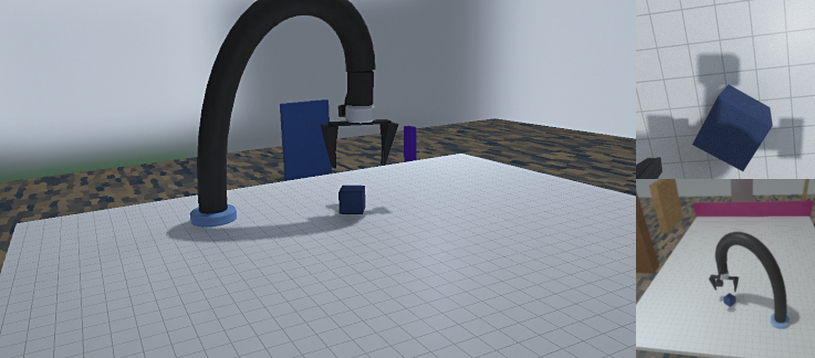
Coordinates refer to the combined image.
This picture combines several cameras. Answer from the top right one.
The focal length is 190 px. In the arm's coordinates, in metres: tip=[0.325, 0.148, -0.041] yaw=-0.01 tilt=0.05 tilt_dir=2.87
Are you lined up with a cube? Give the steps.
Cube: pixel (734, 128)
Where the gripper would land: (754, 131)
Offset right in the picture ~ -0.015 m
Offset up in the picture ~ 0.003 m
Picture right, in the arm's axes = (cos(yaw), sin(yaw)) = (cos(-0.01), sin(-0.01)) = (1.000, -0.010)
Picture up, in the arm's axes = (-sin(yaw), cos(yaw)) = (0.010, 1.000)
Move = offset right * picture right + offset up * picture up = -0.015 * (1.000, -0.010) + 0.003 * (0.010, 1.000) = (-0.015, 0.003) m
Target = tip + move = (0.325, 0.148) + (-0.015, 0.003) = (0.310, 0.151) m
Distance to move = sqrt((-0.015)**2 + 0.003**2) = 0.015 m
Lined up (within 0.02 m)? 0.015 < 0.02, so yes
